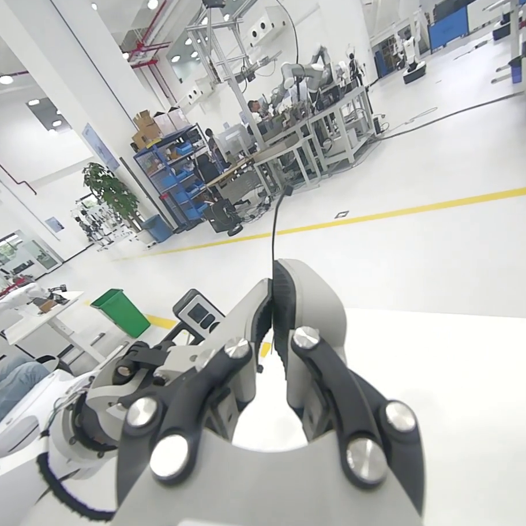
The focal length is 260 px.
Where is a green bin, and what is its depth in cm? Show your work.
Pixel: (113, 303)
Edge pixels: (103, 295), (146, 329)
Size in pixels = √((146 - 103)² + (329 - 295)²) = 55 px
Physical size ≈ 49.4 cm
Distance = focal length · physical size / size in pixels = 260 · 49.4 / 55 = 233.5 cm
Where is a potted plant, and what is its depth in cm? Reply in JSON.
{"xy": [101, 180], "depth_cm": 470.3}
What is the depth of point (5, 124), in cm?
554.1
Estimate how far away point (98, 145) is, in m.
4.314
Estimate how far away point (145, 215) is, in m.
5.046
